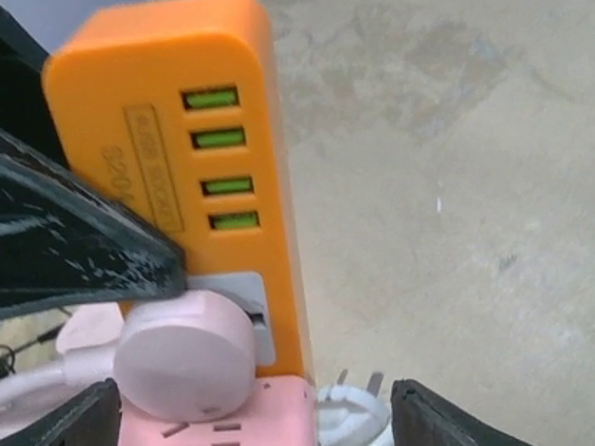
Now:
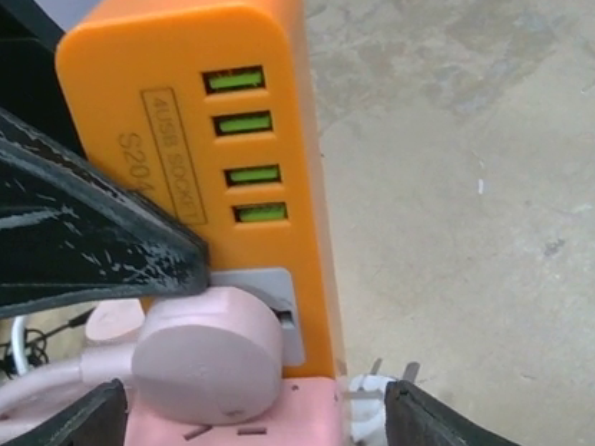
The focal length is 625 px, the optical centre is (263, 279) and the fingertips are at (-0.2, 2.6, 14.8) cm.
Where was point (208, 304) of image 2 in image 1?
[186, 307]
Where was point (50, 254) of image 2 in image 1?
[35, 260]
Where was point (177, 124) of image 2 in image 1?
[157, 138]
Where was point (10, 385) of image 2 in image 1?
out of view
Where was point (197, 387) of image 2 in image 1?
[176, 385]
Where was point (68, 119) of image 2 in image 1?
[53, 134]
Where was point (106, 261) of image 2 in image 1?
[89, 267]
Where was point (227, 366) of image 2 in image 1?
[205, 364]
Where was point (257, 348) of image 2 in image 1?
[233, 347]
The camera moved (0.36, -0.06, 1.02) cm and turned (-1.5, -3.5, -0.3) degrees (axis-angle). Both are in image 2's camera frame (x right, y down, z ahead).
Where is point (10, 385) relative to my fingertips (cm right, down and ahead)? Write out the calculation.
Same point in image 1: out of view, so can't triangulate
Depth ≈ 17.0 cm
Right of the camera = (x − centre x) × depth ÷ focal length = (10 − 263) × 17.0 ÷ 625 = -6.9 cm
Down from the camera = (y − centre y) × depth ÷ focal length = (385 − 279) × 17.0 ÷ 625 = 2.9 cm
Offset = (right, down, depth) − fingertips = (-6.9, 2.9, 17.0) − (-0.2, 2.6, 14.8) = (-6.7, 0.3, 2.2) cm
Between the fingers? no
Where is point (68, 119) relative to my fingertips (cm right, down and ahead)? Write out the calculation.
Same point in image 1: (53, 134)
Lens distortion: small
Corrected for the turn = (53, 134) rotated by (1.5, 3.5, 0.3) degrees = (94, 118)
Parallax in x = 94 − 68 = 26 px
Pixels from centre = 94 − 263 = -169 px
Depth = (focal length × move right − pixels from centre × move ahead) ÷ parallax = (625 × 0.36 − (-169) × 1.02) ÷ 26 = (225 − (-172.38)) ÷ 26 = 397.38 ÷ 26 = 15.3 cm
Right of the camera = (x − centre x) × depth ÷ focal length = (68 − 263) × 15.3 ÷ 625 = -4.8 cm
Down from the camera = (y − centre y) × depth ÷ focal length = (119 − 279) × 15.3 ÷ 625 = -3.9 cm
Offset = (right, down, depth) − fingertips = (-4.8, -3.9, 15.3) − (-0.2, 2.6, 14.8) = (-4.6, -6.5, 0.5) cm
Between the fingers? no
